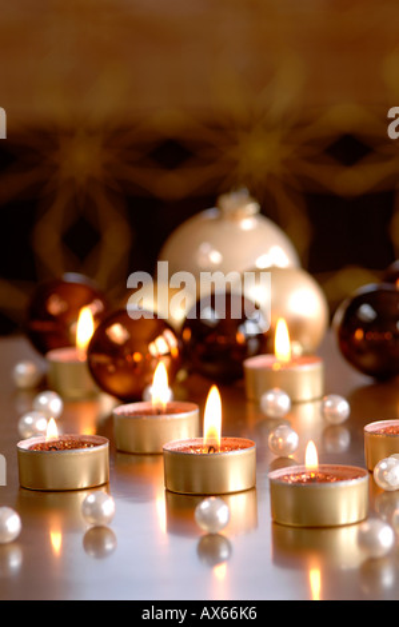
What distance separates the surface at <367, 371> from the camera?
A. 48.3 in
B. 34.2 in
B
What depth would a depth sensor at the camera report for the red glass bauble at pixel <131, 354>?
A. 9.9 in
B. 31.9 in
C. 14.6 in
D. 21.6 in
B
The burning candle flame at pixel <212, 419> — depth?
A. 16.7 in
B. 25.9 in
B
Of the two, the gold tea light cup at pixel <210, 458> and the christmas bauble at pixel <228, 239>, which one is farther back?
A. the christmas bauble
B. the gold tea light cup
A
